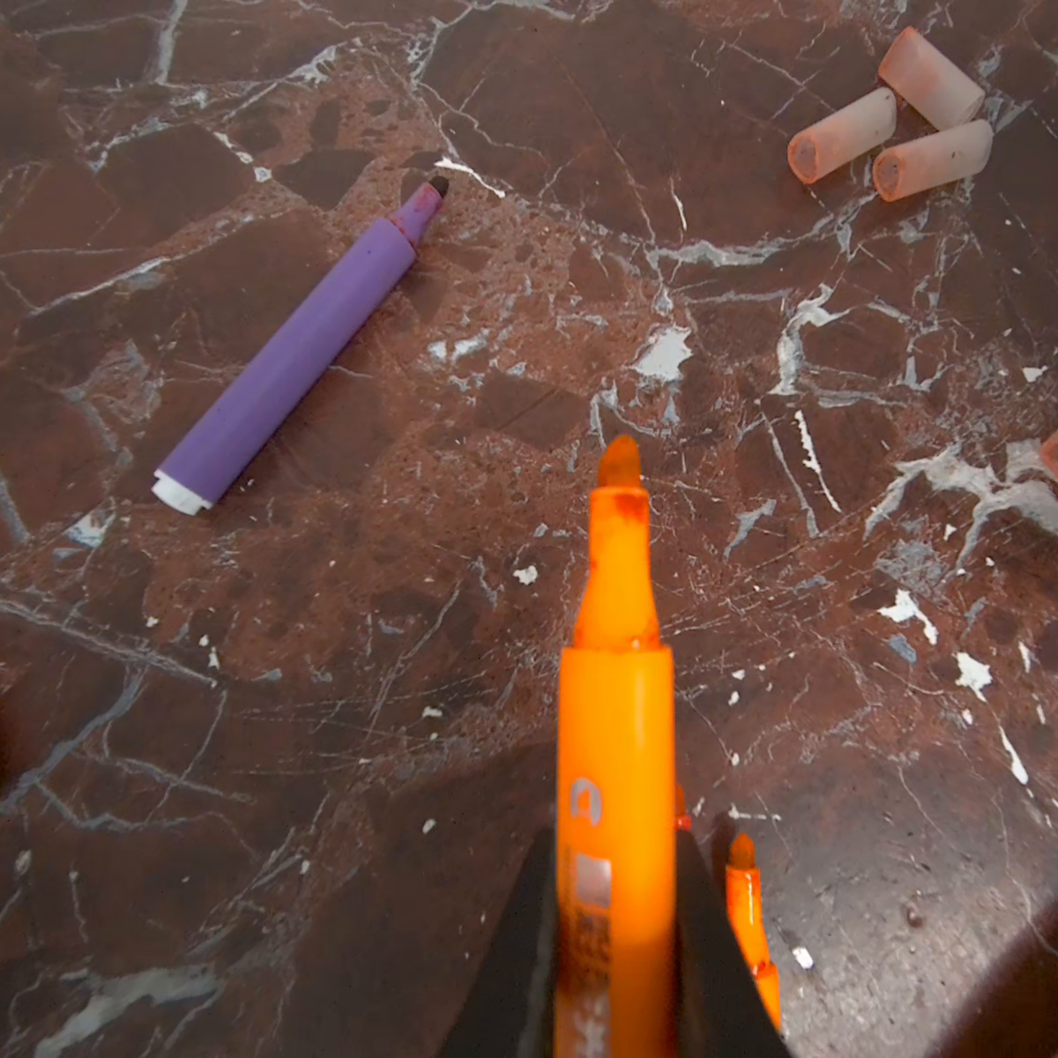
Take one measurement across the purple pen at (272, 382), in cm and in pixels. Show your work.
Real size ≈ 12.2 cm
Endpoints: (170, 505), (442, 178)
Size in pixels = √((442 − 170)² + (505 − 178)²) = 425 px
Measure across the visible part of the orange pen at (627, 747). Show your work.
Real size ≈ 1.4 cm
Endpoints: (558, 747), (674, 747)
Size in pixels = 674 − 558 = 116 px
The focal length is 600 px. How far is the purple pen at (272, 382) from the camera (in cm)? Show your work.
Depth = focal length × real size / size in pixels = 600 × 12.2 / 425 = 17.2 cm
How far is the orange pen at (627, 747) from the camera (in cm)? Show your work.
Depth = focal length × real size / size in pixels = 600 × 1.4 / 116 = 7.2 cm
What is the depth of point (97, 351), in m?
0.182
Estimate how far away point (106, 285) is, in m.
0.188
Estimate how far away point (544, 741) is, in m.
0.157
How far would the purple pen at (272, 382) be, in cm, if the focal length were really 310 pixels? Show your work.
Depth = focal length × real size / size in pixels = 310 × 12.2 / 425 = 8.9 cm
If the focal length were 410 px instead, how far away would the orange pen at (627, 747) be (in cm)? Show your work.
Depth = focal length × real size / size in pixels = 410 × 1.4 / 116 = 4.9 cm
